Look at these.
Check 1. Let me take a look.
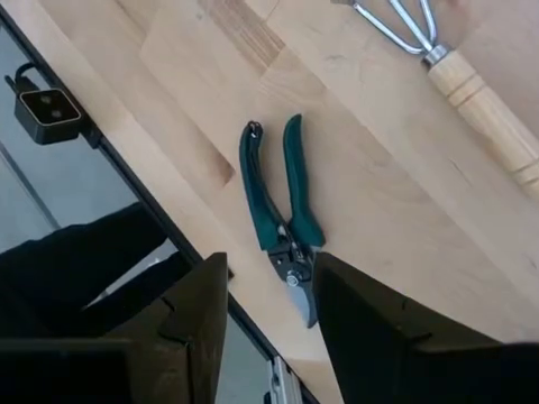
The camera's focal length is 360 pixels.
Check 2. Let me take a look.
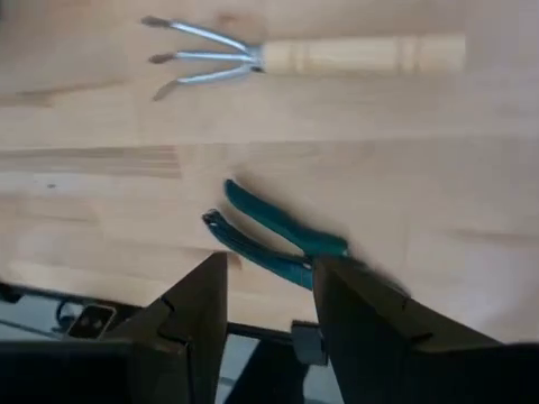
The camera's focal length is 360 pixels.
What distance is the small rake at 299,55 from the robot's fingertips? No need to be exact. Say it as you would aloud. Twelve centimetres.
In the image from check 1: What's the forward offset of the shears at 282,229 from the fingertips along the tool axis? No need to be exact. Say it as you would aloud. Fourteen centimetres.
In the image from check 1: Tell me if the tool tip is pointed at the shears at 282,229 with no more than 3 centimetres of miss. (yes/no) No.
